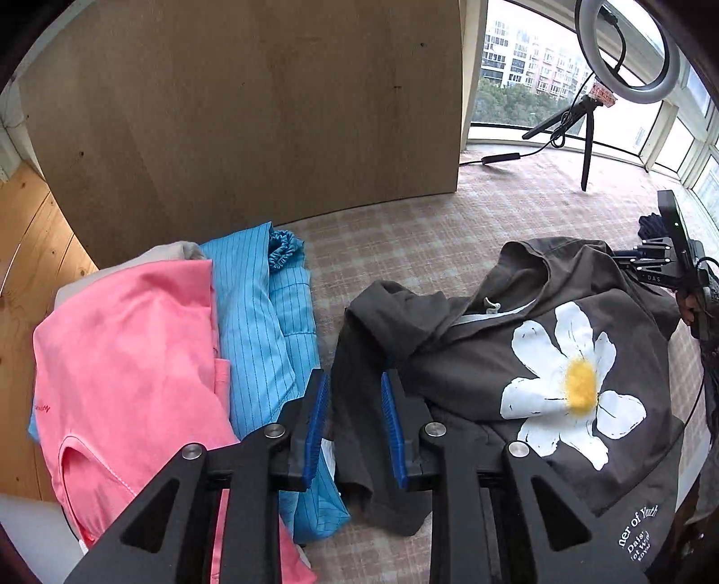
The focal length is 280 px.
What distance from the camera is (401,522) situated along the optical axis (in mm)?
154

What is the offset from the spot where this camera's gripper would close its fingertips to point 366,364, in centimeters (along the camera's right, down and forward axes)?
(0.9, 0.8, 7.0)

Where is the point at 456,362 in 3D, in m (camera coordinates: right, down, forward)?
(0.075, 0.042, 0.192)

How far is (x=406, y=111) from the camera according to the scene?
238 mm

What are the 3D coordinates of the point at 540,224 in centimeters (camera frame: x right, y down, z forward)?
(23.1, -10.1, 27.9)

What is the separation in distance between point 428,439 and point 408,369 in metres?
0.129

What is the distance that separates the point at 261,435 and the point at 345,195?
0.290 m

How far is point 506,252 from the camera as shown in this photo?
248mm

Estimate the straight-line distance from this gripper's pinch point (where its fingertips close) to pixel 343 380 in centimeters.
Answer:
7.2

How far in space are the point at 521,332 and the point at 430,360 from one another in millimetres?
86

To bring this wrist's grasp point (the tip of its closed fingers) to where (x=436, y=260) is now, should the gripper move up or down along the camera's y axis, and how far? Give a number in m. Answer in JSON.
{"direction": "up", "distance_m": 0.078}

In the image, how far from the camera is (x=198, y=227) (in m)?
0.292

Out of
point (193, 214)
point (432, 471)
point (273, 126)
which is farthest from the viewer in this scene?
point (193, 214)

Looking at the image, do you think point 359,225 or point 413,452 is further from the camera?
point 359,225

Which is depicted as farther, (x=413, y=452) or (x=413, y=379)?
(x=413, y=379)

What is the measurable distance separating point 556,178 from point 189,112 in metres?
0.510

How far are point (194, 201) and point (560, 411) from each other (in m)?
0.414

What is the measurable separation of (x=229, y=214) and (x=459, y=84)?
306 millimetres

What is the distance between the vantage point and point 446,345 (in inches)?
7.79

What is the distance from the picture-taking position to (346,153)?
0.268m

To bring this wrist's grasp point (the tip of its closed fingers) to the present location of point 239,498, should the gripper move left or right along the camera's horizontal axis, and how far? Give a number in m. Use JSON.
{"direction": "left", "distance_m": 0.026}

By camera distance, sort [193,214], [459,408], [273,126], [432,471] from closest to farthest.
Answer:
[432,471] < [459,408] < [273,126] < [193,214]

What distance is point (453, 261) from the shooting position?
259 millimetres

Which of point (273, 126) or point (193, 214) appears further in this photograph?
point (193, 214)

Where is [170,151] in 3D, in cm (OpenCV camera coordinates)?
(-19.6, -16.3, 21.1)

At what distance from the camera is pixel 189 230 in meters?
0.290

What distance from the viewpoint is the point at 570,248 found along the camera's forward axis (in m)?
0.235
